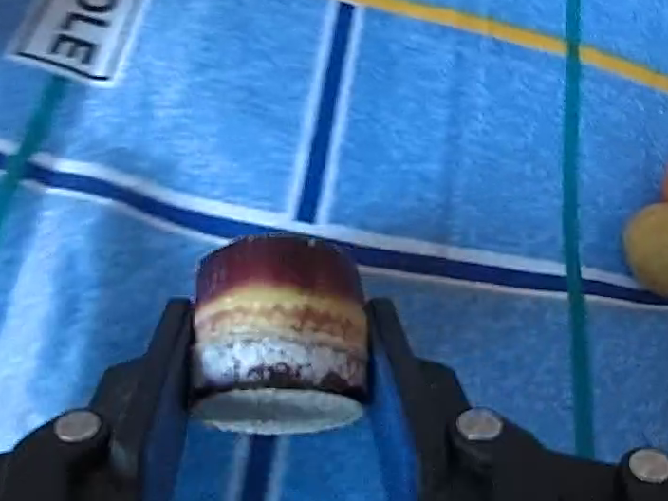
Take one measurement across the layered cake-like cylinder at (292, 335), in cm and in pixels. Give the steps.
True size ≈ 3.2 cm
Endpoints: (193, 335), (369, 335)
Apparent size = 369 − 193 = 176 px
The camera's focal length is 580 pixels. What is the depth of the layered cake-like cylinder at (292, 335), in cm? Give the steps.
Depth = focal length × true size ÷ apparent size = 580 × 3.2 ÷ 176 = 10.5 cm
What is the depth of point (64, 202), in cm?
14.1
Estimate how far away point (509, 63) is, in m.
0.171
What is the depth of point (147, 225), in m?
0.141
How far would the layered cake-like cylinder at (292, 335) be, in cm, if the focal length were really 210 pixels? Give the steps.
Depth = focal length × true size ÷ apparent size = 210 × 3.2 ÷ 176 = 3.8 cm
